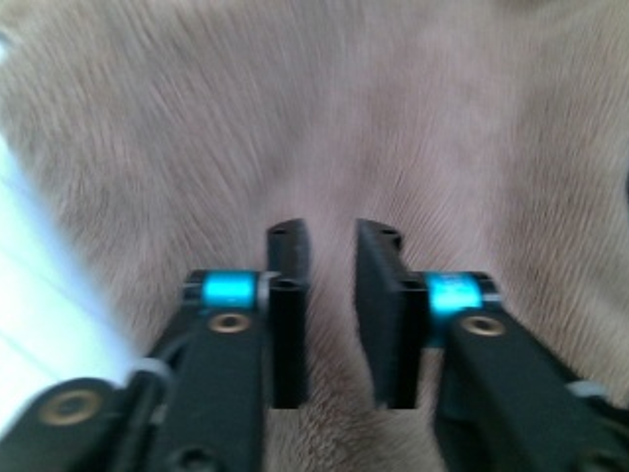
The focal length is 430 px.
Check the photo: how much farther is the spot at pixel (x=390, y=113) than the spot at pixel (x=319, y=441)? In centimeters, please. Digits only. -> 7.0
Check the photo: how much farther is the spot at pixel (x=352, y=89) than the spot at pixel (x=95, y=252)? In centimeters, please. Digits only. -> 5.4
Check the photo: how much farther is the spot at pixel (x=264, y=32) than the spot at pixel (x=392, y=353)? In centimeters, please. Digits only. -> 6.7
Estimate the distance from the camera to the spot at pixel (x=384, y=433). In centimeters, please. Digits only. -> 9.4
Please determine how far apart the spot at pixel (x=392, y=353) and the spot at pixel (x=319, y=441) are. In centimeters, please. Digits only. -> 3.0
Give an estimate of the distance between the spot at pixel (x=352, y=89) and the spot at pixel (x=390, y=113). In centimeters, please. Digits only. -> 1.7
